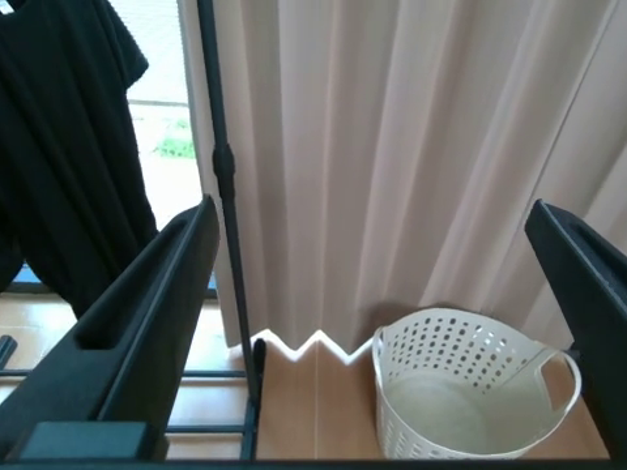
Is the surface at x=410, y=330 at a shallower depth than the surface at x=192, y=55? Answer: No.
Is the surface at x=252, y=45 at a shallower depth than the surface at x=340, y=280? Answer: Yes.
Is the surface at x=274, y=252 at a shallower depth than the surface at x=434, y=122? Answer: No.
